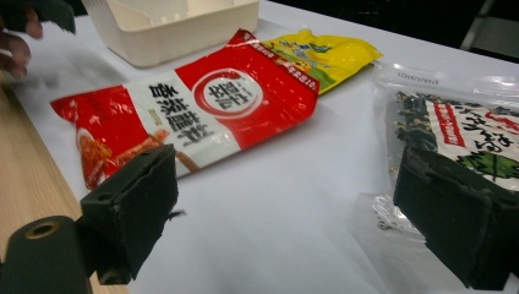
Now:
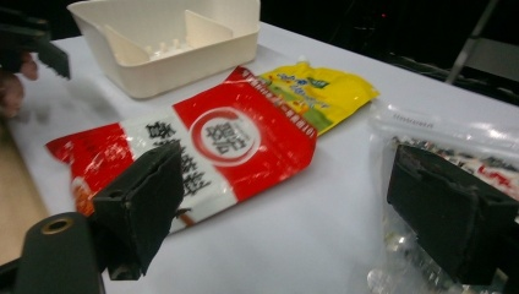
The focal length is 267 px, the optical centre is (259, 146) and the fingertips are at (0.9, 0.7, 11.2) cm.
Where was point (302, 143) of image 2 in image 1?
[305, 96]
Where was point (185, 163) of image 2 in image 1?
[188, 118]
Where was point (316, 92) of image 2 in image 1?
[318, 56]
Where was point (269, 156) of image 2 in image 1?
[272, 109]
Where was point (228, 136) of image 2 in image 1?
[231, 93]
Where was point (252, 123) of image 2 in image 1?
[255, 81]
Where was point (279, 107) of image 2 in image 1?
[282, 65]
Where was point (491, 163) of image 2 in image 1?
[499, 111]
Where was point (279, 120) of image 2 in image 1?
[282, 77]
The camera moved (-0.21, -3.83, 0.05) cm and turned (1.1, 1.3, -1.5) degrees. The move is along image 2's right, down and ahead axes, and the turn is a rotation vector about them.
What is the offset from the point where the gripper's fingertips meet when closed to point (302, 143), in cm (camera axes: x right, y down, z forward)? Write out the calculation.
In image 1: (305, 96)
Lens distortion: small
Without the rotation = (305, 96) rotated by (-1.1, -1.3, 1.5) degrees = (300, 103)
Parallax in y = 103 - 143 = -40 px
Pixels from centre = 103 - 146 = -43 px
Depth = (focal length * move down - pixels from centre * move ahead) / parallax = (267 * (-3.83) - (-43) * 0.05) / (-40) = (-1022.61 - (-2.15)) / (-40) = -1020.46 / (-40) = 25.5 cm
Right of the camera = (x - centre x) * depth / focal length = (302 - 259) * 25.5 / 267 = 4.1 cm
Down from the camera = (y - centre y) * depth / focal length = (143 - 146) * 25.5 / 267 = -0.3 cm
Offset = (right, down, depth) - fingertips = (4.1, -0.3, 25.5) - (0.9, 0.7, 11.2) = (3.2, -1.0, 14.3) cm
Is that point where the fingertips would close? no
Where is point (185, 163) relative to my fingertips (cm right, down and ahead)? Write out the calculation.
In image 1: (188, 118)
Lens distortion: small
Without the rotation = (188, 118) rotated by (-1.1, -1.3, 1.5) degrees = (182, 121)
Parallax in y = 121 - 163 = -42 px
Pixels from centre = 121 - 146 = -25 px
Depth = (focal length * move down - pixels from centre * move ahead) / parallax = (267 * (-3.83) - (-25) * 0.05) / (-42) = (-1022.61 - (-1.25)) / (-42) = -1021.36 / (-42) = 24.3 cm
Right of the camera = (x - centre x) * depth / focal length = (185 - 259) * 24.3 / 267 = -6.7 cm
Down from the camera = (y - centre y) * depth / focal length = (163 - 146) * 24.3 / 267 = 1.5 cm
Offset = (right, down, depth) - fingertips = (-6.7, 1.5, 24.3) - (0.9, 0.7, 11.2) = (-7.6, 0.8, 13.1) cm
Is that point where the fingertips would close? no
